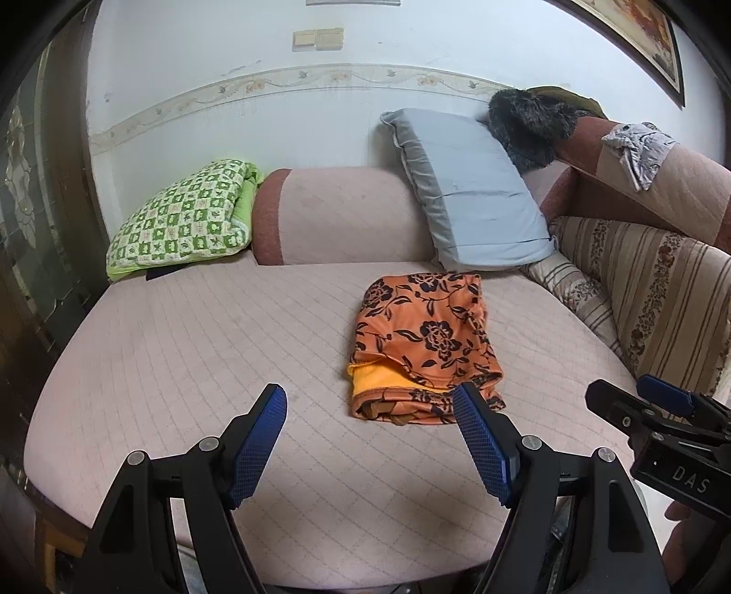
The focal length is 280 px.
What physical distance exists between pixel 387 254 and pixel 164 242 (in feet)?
2.13

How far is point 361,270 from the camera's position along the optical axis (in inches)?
27.95

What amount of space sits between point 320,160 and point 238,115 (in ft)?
1.25

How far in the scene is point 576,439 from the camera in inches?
11.80

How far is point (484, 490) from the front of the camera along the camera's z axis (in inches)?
10.61

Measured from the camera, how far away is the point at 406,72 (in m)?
0.71

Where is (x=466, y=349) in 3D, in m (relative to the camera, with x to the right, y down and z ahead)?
(0.146, 0.058, 0.397)

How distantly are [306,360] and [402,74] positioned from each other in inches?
38.08

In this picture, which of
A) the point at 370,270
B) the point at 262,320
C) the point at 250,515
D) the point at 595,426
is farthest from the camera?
the point at 370,270

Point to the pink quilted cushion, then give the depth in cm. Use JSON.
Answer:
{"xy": [183, 366], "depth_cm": 42.4}

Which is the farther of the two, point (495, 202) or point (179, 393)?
point (495, 202)

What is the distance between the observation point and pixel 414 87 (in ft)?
2.44

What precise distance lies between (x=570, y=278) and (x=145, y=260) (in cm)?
120.1

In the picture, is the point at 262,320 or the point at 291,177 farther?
the point at 291,177

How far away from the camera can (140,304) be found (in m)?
0.57

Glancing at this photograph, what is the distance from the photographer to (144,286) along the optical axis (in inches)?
25.47

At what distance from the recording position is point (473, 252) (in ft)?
2.03

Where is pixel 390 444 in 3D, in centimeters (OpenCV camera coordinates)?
(3.0, 17.3, 33.3)
